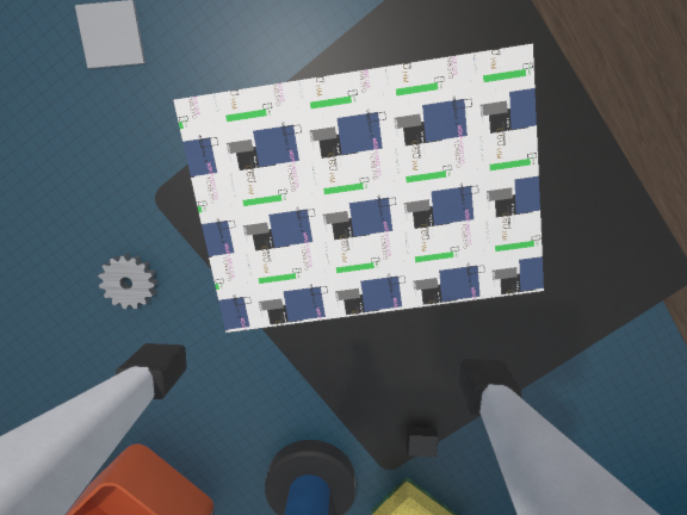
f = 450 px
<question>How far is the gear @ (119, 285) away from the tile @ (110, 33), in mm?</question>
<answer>209 mm.</answer>
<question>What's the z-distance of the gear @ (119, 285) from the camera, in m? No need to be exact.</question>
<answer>0.41 m.</answer>
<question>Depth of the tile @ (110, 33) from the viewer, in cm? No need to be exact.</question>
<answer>37 cm.</answer>
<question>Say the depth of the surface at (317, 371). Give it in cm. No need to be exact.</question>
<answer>44 cm.</answer>
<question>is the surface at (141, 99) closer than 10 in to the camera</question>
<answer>No.</answer>
